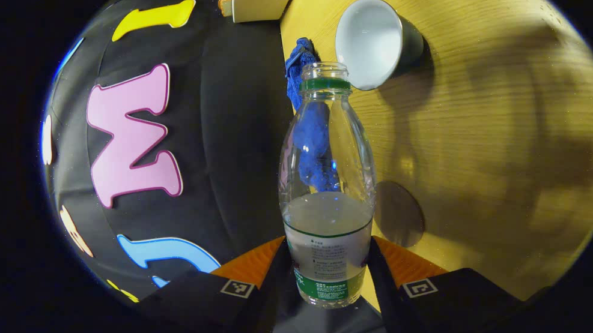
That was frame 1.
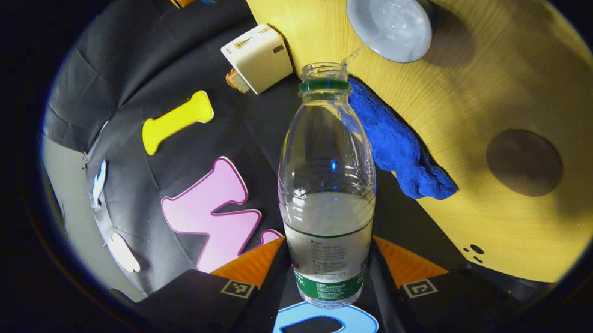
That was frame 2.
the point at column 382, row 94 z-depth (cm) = 26.1
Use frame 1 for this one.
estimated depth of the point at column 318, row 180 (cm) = 9.1
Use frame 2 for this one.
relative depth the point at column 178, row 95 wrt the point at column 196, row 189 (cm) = 11.3
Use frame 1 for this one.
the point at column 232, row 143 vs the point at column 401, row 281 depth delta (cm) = 40.0
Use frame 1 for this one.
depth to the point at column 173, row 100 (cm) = 38.9
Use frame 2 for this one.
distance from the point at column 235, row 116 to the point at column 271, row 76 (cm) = 18.2
